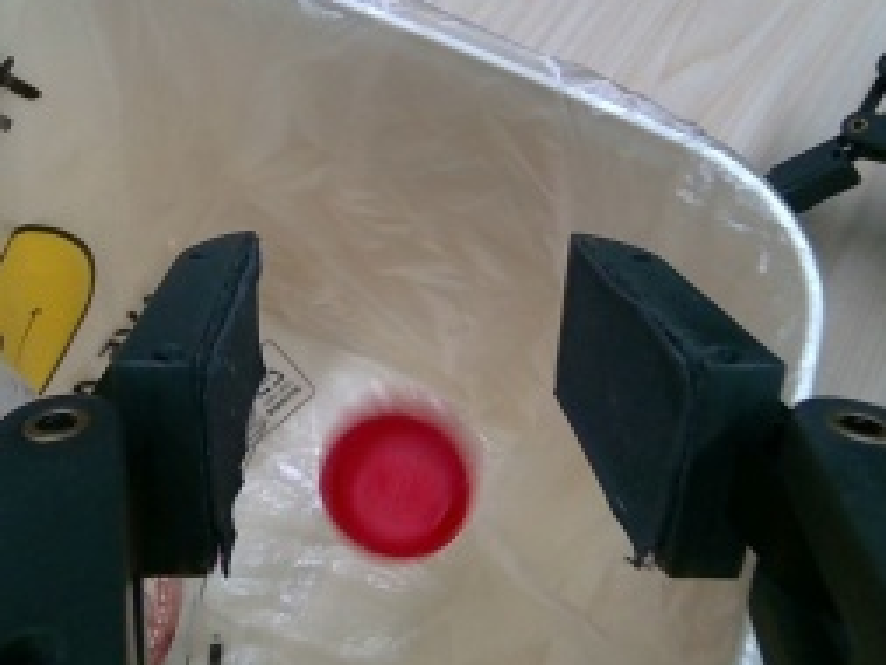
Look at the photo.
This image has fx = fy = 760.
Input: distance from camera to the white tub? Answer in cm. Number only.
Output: 12
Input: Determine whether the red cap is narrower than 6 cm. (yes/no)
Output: Yes.
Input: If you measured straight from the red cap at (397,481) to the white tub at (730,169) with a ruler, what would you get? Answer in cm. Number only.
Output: 14
